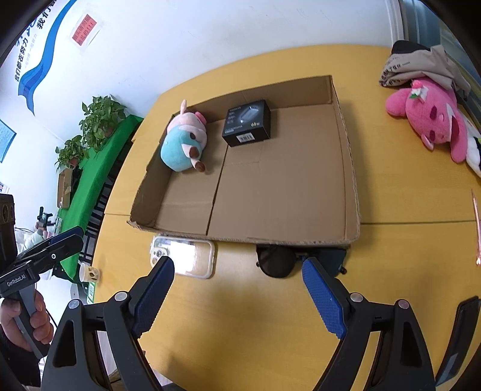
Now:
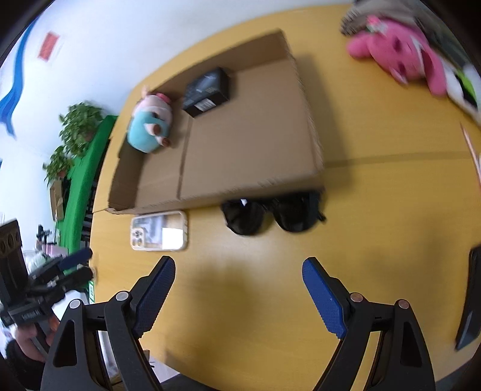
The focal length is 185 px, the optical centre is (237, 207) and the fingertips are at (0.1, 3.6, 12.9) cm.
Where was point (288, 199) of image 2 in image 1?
[316, 250]
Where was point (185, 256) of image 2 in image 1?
[207, 284]
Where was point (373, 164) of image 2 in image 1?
[393, 225]
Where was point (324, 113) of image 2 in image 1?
[359, 172]
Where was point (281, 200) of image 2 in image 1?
[310, 251]
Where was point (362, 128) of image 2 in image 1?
[389, 193]
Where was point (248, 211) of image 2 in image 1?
[276, 254]
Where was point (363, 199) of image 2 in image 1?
[380, 258]
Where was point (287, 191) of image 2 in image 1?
[319, 245]
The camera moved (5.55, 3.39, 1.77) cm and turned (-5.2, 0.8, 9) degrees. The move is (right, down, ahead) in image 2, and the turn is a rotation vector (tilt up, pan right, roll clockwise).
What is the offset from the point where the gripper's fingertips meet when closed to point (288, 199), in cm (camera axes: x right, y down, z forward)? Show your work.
Same point in image 1: (316, 250)
Lens distortion: too large to triangulate
Depth ≈ 24.0 cm
Right of the camera ≈ 6.8 cm
Down from the camera ≈ -1.1 cm
Offset = (right, down, depth) - fingertips = (6.8, -1.1, 24.0) - (0.1, 3.6, 12.9) = (6.7, -4.7, 11.1) cm
Between the fingers? no
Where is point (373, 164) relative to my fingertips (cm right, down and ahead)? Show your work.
Same point in image 1: (393, 225)
Lens distortion: too large to triangulate
Depth ≈ 19.9 cm
Right of the camera ≈ 18.8 cm
Down from the camera ≈ -6.0 cm
Offset = (right, down, depth) - fingertips = (18.8, -6.0, 19.9) - (0.1, 3.6, 12.9) = (18.7, -9.6, 7.0) cm
Between the fingers? no
